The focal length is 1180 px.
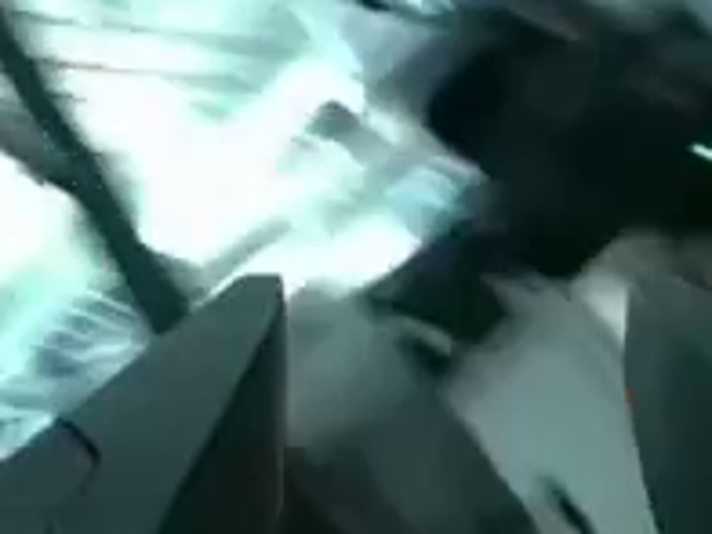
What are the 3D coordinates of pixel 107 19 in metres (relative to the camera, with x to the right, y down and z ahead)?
(-0.797, -0.791, 3.695)

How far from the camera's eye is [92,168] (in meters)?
0.770

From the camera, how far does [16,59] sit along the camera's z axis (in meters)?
0.784

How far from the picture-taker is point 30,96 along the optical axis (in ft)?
2.557

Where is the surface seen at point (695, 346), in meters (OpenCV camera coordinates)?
(0.025, 0.006, 0.089)

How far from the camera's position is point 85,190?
76.6cm

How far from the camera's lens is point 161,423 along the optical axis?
7.6 centimetres

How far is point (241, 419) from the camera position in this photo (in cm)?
8.1

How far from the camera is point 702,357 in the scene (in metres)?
0.089

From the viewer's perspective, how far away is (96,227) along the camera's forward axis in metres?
0.764

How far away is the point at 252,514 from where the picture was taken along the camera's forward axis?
0.292 feet

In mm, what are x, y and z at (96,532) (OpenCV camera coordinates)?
(-13, 14, 63)
